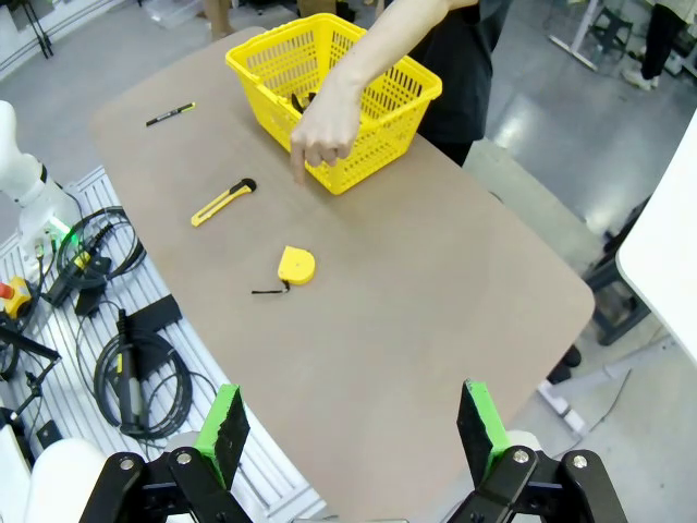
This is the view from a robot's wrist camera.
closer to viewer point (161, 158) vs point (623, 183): Point (161, 158)
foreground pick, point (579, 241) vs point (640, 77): Point (579, 241)
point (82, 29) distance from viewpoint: 273 centimeters
